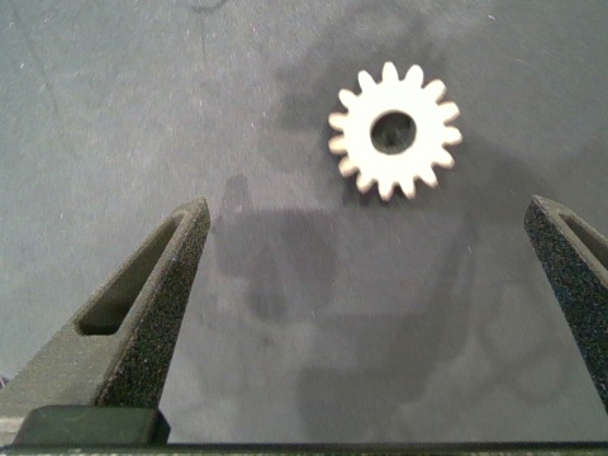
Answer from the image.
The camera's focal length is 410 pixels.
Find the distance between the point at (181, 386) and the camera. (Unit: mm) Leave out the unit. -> 215
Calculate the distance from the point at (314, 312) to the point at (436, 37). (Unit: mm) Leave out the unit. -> 122
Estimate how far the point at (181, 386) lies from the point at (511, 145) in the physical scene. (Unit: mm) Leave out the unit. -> 191
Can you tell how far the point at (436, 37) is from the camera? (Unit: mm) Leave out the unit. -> 139
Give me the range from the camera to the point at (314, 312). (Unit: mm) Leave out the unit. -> 187
